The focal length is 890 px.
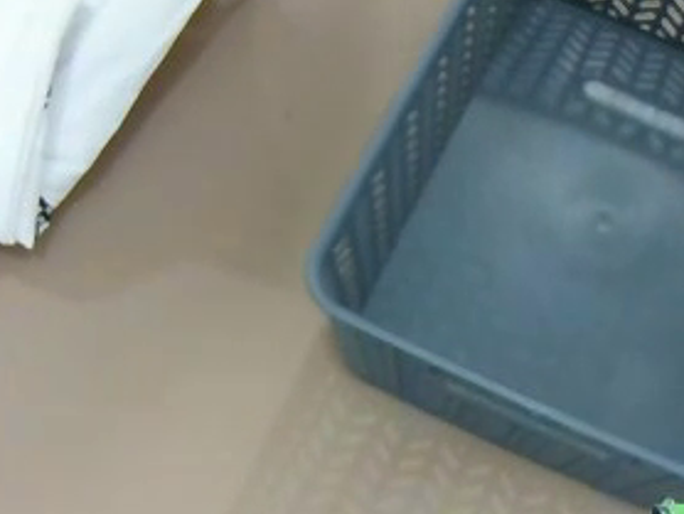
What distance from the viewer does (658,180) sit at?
50.4 cm

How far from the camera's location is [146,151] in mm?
523

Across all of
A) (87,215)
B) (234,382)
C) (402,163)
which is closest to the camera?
(402,163)

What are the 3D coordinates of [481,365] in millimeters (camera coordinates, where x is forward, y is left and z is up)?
(466, -73, -57)

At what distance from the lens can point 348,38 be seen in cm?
54.9

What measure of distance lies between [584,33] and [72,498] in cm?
41.1

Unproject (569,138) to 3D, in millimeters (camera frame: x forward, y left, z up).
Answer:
(515, -133, 71)

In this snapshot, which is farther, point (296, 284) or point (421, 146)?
point (296, 284)

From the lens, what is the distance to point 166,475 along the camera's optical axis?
451mm

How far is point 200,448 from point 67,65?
21.5 cm

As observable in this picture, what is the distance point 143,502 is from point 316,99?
0.252m

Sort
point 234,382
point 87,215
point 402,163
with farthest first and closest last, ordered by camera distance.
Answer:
1. point 87,215
2. point 234,382
3. point 402,163

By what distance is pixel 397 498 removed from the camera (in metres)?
0.443

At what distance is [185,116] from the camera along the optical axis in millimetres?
531

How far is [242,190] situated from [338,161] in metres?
0.058

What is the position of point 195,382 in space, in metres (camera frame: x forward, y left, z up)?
(0.470, 0.078, -0.066)

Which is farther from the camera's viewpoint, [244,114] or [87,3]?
[244,114]

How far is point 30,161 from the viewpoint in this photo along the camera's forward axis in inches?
17.69

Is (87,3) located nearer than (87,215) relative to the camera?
Yes

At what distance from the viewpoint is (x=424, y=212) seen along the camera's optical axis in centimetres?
49.9

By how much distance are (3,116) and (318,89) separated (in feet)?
0.622

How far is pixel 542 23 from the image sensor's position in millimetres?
548

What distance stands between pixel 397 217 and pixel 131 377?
0.166 m
